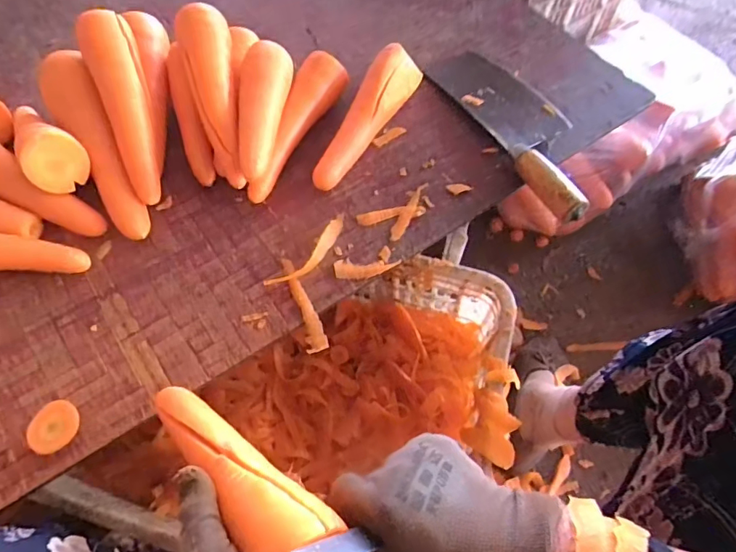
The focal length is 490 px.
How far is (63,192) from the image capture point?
0.488 meters

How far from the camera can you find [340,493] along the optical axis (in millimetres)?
326

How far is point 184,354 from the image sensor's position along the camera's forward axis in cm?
44.6

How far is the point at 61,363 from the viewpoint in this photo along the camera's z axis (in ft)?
1.452

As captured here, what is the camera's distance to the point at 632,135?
79.0 cm

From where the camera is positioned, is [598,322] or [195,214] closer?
[195,214]

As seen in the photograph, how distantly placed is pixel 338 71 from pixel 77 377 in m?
0.406

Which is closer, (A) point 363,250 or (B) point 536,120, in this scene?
(A) point 363,250

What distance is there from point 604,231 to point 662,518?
2.121ft

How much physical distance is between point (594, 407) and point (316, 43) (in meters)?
0.556

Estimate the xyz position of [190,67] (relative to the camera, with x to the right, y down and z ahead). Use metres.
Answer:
(-0.180, -0.210, 0.512)

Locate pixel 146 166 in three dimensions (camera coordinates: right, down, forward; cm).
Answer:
(-22.2, -10.9, 50.0)

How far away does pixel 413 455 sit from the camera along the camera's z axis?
1.042 feet

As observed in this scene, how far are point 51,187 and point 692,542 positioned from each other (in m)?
0.624

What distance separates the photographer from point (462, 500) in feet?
0.981

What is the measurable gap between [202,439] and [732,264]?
2.607 feet

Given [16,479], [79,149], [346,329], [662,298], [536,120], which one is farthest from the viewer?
[662,298]

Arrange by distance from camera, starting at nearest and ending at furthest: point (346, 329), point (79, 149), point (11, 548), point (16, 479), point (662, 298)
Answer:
point (11, 548)
point (16, 479)
point (79, 149)
point (346, 329)
point (662, 298)

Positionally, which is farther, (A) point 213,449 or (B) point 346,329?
(B) point 346,329

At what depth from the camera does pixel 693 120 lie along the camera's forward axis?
0.832 m

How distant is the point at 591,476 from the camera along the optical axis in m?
0.727

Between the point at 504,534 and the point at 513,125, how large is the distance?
426mm

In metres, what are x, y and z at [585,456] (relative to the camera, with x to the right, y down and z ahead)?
(0.332, 0.276, 0.745)
